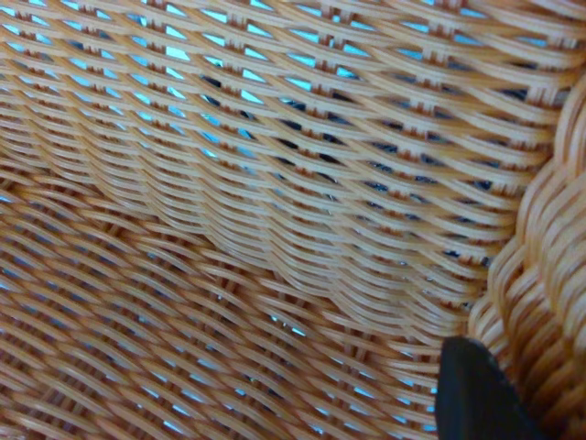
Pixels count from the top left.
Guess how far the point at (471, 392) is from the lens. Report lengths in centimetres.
Approximately 9.9 centimetres.

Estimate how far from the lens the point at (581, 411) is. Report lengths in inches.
It's 4.2 inches away.

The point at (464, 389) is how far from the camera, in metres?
The point at (464, 389) sits about 0.101 metres away.

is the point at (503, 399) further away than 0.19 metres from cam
No

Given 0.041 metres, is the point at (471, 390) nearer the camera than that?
No

